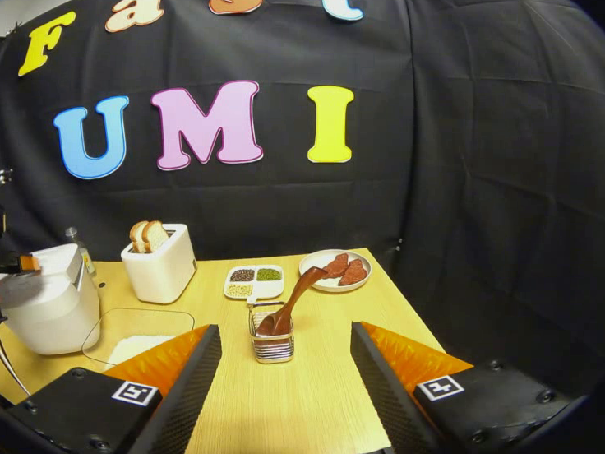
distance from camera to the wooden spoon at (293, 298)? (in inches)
about 18in
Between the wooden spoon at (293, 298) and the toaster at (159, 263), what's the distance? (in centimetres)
about 35cm
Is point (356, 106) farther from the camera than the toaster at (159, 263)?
yes
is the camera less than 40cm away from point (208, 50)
no
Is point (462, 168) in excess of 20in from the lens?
yes
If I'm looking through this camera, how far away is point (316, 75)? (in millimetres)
about 756mm
